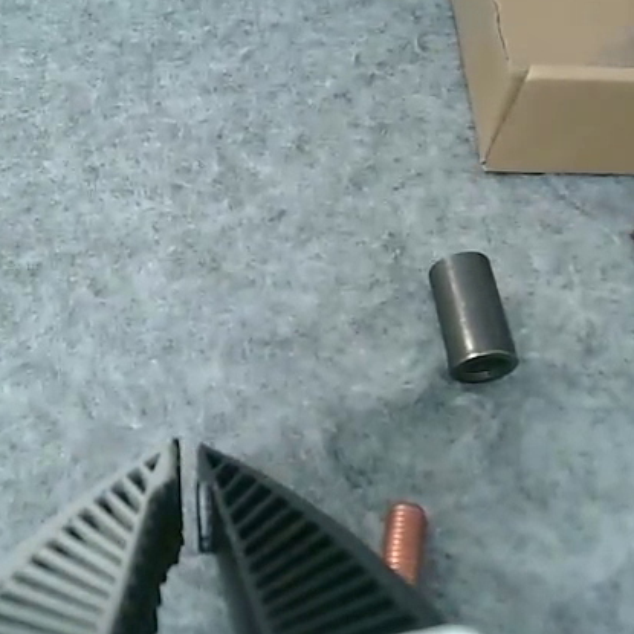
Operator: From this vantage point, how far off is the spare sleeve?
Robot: around 17.4 centimeters
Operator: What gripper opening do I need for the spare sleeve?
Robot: around 1.5 centimeters
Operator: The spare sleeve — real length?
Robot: around 3.5 centimeters
